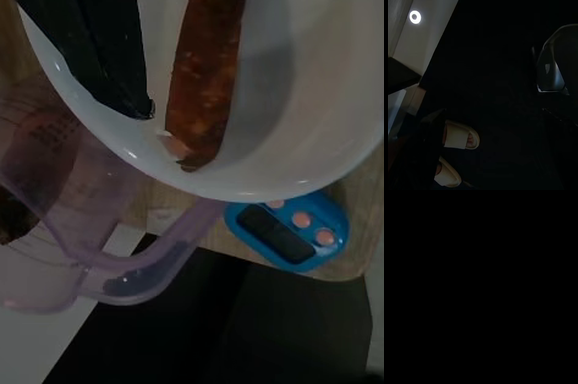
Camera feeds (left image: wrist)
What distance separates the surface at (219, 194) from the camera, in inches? About 9.9 inches.
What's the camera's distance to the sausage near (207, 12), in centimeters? It's roughly 19.5 centimeters from the lens.
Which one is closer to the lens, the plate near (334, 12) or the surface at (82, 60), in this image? I'd say the surface at (82, 60).
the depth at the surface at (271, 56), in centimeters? It's about 23.8 centimeters away.
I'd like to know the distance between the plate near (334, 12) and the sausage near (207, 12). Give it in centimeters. The distance is about 5.6 centimeters.
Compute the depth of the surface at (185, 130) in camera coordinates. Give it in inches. It's about 8.5 inches away.
